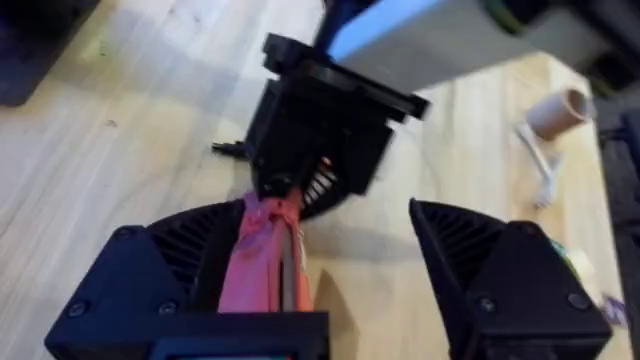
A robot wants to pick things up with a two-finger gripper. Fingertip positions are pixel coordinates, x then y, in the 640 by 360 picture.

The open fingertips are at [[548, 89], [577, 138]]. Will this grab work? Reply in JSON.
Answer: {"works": true}

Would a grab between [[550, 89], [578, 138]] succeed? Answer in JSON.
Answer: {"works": true}

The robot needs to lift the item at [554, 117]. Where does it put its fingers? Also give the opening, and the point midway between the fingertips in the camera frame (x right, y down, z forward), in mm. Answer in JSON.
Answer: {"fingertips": [[543, 90], [575, 136]], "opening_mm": 80, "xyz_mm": [340, -89, 528]}

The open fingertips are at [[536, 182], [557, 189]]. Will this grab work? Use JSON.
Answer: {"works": true}

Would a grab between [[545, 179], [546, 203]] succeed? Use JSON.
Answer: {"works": false, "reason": "too_narrow"}

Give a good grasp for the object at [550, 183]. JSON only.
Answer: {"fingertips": [[536, 181], [556, 201]]}

